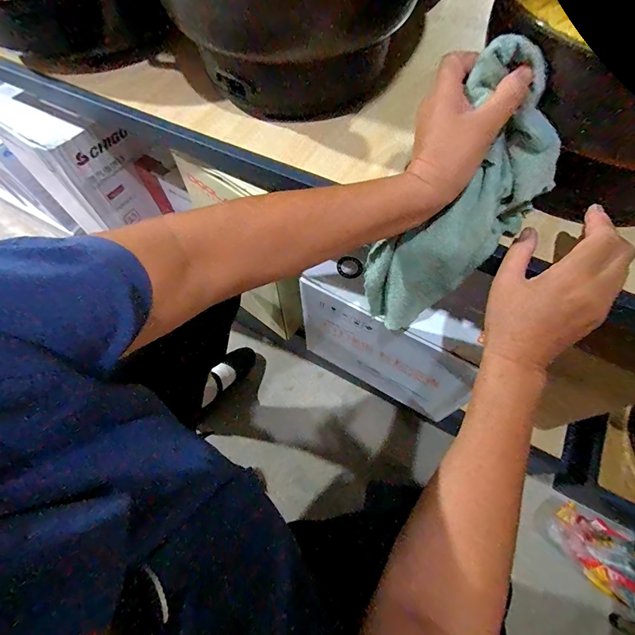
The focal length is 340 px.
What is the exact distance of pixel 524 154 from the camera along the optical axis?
30.0 cm

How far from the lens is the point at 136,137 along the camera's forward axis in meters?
0.62

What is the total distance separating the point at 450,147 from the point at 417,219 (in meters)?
0.07

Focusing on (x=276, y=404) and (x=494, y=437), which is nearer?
(x=494, y=437)

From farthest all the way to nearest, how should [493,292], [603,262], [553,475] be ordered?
[553,475] → [493,292] → [603,262]

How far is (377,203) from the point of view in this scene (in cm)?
30.5

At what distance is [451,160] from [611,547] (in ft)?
2.88

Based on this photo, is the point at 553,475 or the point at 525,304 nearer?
the point at 525,304

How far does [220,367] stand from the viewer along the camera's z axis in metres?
0.87

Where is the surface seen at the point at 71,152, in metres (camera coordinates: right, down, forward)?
(-0.421, -0.284, 0.583)

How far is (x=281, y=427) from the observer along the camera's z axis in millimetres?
874

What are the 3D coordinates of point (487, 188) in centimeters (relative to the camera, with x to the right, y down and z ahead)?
(15.8, -12.0, 31.7)

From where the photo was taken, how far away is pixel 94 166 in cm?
61.9

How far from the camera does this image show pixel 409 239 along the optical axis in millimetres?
361

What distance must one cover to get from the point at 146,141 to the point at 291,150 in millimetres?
375

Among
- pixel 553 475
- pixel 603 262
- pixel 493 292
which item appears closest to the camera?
pixel 603 262

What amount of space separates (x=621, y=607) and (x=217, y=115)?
1.11 m

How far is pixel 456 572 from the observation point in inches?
10.35

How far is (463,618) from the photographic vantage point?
24.6 cm

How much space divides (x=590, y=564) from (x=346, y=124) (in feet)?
2.89

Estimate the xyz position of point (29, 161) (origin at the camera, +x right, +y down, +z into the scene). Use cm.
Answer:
(-60.5, -32.8, 71.5)

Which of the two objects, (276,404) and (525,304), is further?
(276,404)

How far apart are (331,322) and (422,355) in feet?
0.56
